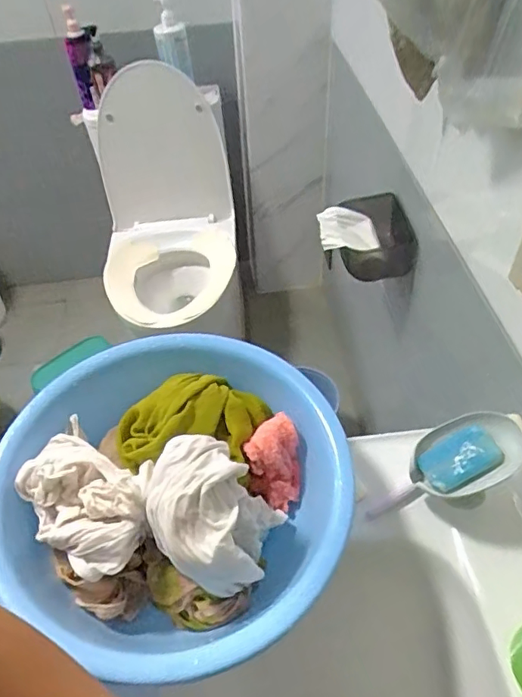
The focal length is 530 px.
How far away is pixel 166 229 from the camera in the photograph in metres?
1.464

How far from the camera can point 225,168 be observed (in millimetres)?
1930

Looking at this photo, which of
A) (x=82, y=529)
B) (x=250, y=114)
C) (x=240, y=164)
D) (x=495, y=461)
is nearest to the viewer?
(x=82, y=529)

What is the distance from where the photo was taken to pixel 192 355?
59.8 cm

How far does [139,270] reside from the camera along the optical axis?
1465 mm

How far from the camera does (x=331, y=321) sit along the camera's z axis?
1756 millimetres

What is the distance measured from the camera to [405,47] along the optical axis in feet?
2.156

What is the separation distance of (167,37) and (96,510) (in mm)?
1062

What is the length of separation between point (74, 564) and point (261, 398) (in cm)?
24.6

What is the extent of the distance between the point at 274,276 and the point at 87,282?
2.124 feet

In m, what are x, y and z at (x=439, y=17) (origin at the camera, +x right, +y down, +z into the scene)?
(0.172, -0.317, 0.512)

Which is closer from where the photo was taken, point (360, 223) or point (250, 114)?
point (360, 223)

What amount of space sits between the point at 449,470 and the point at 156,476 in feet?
0.955

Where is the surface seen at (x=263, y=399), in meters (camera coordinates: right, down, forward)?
(0.003, 0.057, 0.593)

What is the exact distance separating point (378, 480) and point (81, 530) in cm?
31.5

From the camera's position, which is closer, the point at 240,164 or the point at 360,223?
the point at 360,223

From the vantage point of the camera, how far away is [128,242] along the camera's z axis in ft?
4.748

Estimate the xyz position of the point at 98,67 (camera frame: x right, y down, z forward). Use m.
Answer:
(-0.343, -0.594, 1.127)

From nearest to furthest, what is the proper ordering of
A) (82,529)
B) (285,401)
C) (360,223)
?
1. (82,529)
2. (285,401)
3. (360,223)

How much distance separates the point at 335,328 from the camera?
5.752 feet

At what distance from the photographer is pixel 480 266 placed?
886 millimetres

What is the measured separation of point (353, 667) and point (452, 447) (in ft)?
0.909

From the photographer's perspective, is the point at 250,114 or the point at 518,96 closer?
the point at 518,96
